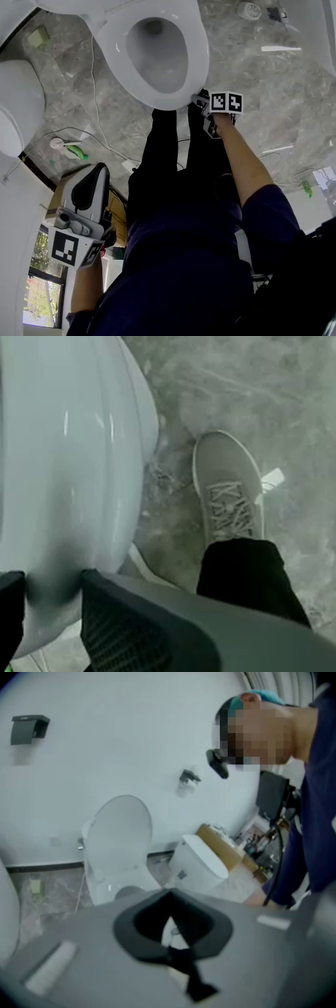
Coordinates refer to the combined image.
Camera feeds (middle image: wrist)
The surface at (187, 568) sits 54.0 cm from the camera.
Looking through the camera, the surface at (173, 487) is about 51.3 cm away.
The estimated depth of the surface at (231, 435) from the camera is 46.0 cm.
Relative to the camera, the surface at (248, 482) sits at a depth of 40.0 cm.
